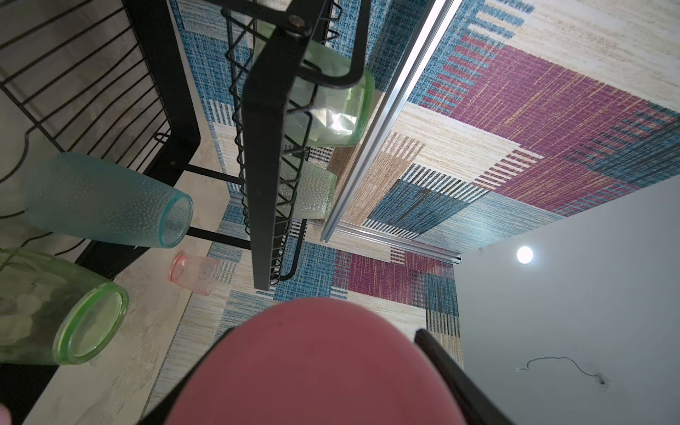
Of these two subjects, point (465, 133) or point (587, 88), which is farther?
point (465, 133)

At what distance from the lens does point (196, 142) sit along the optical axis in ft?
1.33

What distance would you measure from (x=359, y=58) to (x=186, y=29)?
45.3cm

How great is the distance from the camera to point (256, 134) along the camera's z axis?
0.10 meters

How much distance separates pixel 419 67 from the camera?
1.103 ft

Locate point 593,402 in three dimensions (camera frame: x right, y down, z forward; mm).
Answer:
(1392, 959, 1241)

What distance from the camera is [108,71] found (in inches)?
10.52

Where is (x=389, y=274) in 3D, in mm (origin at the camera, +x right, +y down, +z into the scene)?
(242, 249, 916)

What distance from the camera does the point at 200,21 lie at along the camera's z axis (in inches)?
15.88

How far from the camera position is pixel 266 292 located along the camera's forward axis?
0.81 metres

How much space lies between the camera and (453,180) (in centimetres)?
60.3

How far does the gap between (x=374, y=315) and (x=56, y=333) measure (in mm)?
258

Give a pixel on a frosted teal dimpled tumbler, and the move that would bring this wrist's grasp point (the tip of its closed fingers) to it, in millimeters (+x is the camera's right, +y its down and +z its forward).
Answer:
(106,205), offset (-203, -50, 126)

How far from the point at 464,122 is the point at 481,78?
0.283 ft

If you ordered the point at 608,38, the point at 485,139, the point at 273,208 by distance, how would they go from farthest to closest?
the point at 485,139
the point at 608,38
the point at 273,208

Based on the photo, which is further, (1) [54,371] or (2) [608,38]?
(2) [608,38]

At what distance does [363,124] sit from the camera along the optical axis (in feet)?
0.64

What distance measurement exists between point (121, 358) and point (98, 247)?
0.30m
